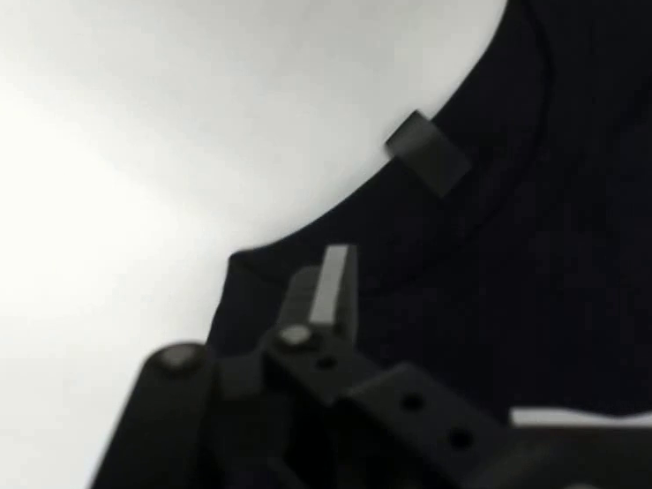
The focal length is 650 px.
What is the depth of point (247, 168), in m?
0.293
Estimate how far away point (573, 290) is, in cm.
33.8
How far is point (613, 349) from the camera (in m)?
0.352
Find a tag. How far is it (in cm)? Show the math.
Pixel: (430, 157)
Edges: (398, 127), (458, 183)
Size in pixels = √((458 − 398)² + (183 − 127)²) = 82 px
Real size ≈ 4.0 cm
Distance = focal length × real size ÷ size in pixels = 650 × 4.0 ÷ 82 = 31.7 cm
